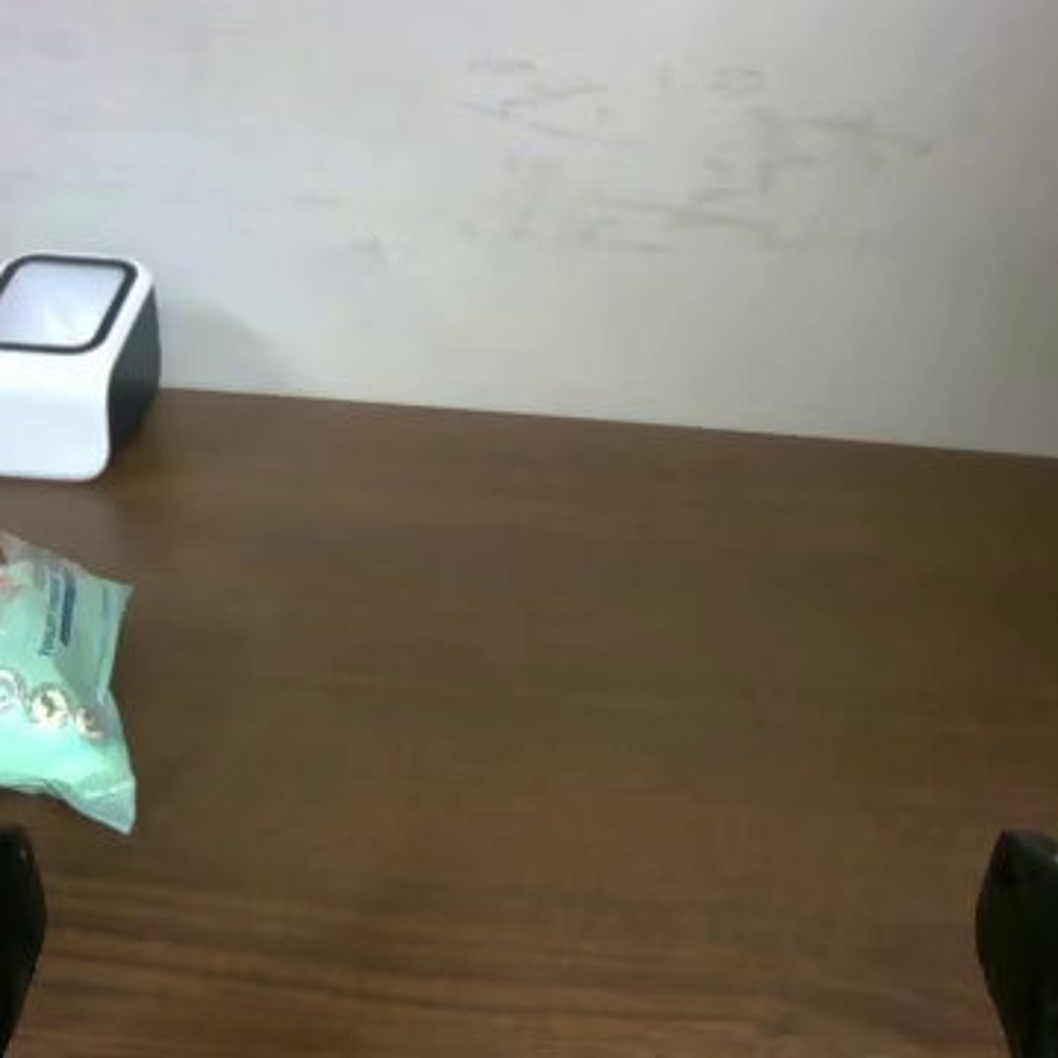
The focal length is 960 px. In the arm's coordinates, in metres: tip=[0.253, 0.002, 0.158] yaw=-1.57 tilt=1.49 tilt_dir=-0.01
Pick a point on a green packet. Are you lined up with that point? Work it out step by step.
Green packet: pixel (16, 724)
Where the gripper would land if lowered straight down: below the image
Offset right in the image ≈ -0.145 m
Offset up in the image ≈ 0.162 m
Image right, in the arm's axes = (cos(yaw), sin(yaw)) = (cos(-1.57), sin(-1.57)) = (0.001, -1.000)
Image up, in the arm's axes = (-sin(yaw), cos(yaw)) = (1.000, 0.001)
Move = offset right × image right + offset up × image up = -0.145 × (0.001, -1.000) + 0.162 × (1.000, 0.001) = (0.162, 0.145) m
New position = tip + move = (0.253, 0.002) + (0.162, 0.145) = (0.415, 0.147) m
Length of the move = √(0.162² + 0.145²) = 0.217 m
Lined up (within 0.02 m)? 0.217 ≥ 0.02, so no
